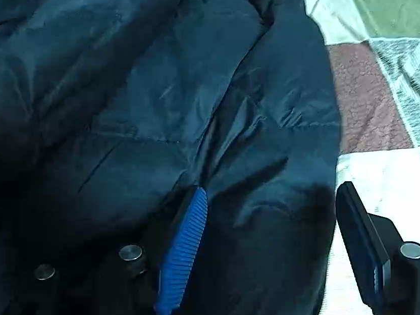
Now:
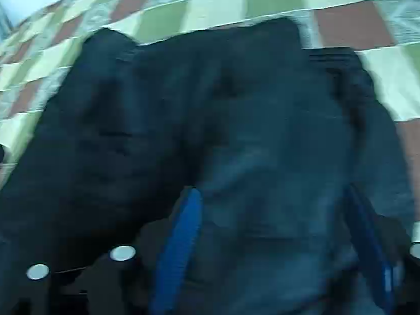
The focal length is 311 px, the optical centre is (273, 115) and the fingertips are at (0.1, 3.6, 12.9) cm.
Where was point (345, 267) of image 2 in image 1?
[226, 190]
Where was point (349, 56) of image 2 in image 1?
out of view
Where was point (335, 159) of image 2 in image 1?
[232, 53]
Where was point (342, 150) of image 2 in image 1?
[243, 45]
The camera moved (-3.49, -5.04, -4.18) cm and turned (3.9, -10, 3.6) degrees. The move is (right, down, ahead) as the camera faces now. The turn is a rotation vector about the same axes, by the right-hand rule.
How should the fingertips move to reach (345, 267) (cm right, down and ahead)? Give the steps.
In image 1: (226, 190)
Lens distortion: too large to triangulate
Depth ~ 16.5 cm
Right of the camera ~ 4.2 cm
Down from the camera ~ 9.0 cm
From the fingertips = (right, down, depth) - fingertips = (4.2, 9.0, 16.5) - (0.1, 3.6, 12.9) = (4.1, 5.4, 3.6) cm
If I closed now, would that point be between the fingertips? no
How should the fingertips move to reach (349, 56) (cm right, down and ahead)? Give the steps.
In image 1: out of view, so can't triangulate
Depth ~ 29.2 cm
Right of the camera ~ 7.4 cm
Down from the camera ~ -5.7 cm
From the fingertips = (right, down, depth) - fingertips = (7.4, -5.7, 29.2) - (0.1, 3.6, 12.9) = (7.3, -9.3, 16.3) cm
If I closed now, would that point be between the fingertips? no
